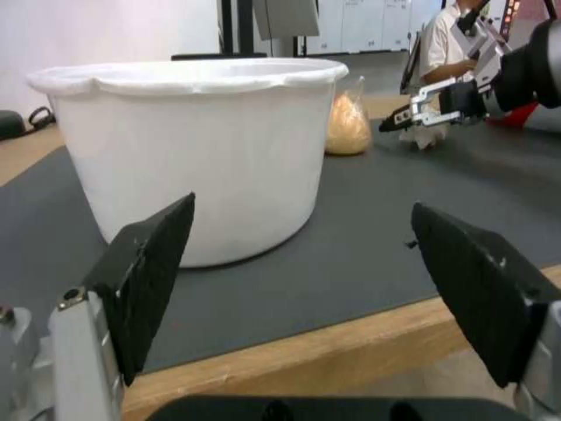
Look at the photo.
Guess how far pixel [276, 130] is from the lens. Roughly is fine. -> Roughly 16 centimetres.
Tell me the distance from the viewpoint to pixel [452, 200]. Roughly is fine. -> Pixel [452, 200] sits about 27 centimetres away.
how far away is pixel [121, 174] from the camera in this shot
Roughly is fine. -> Approximately 16 centimetres.
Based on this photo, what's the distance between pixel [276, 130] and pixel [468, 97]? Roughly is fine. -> Just about 32 centimetres.
